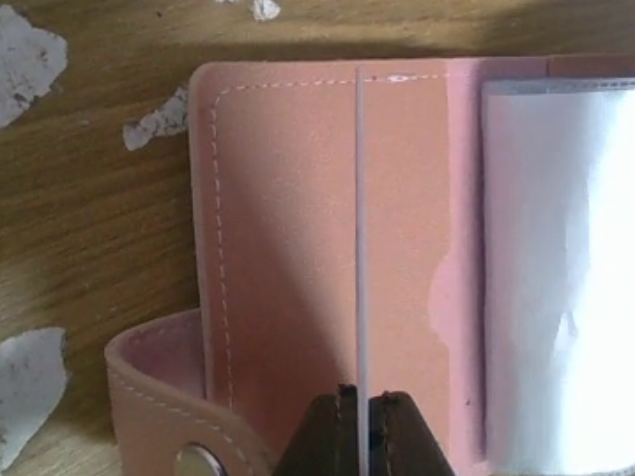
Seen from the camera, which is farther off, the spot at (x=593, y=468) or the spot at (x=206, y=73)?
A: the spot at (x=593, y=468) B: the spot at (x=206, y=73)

A

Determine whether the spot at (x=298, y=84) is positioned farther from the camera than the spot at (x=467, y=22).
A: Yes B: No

B

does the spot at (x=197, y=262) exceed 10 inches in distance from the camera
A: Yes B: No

B

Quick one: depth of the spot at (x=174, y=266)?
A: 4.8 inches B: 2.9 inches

A

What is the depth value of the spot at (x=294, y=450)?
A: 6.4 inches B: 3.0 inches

B

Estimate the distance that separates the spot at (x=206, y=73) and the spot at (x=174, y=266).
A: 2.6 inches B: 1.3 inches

B

